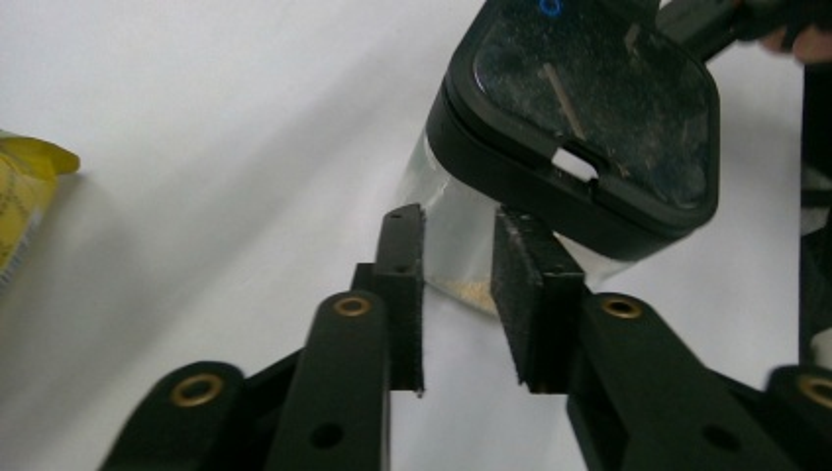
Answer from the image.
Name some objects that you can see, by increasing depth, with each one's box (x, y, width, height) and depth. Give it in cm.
clear container with black lid: [400, 0, 318, 310], 10.2 cm
yellow snack bag: [0, 130, 78, 162], 12.7 cm

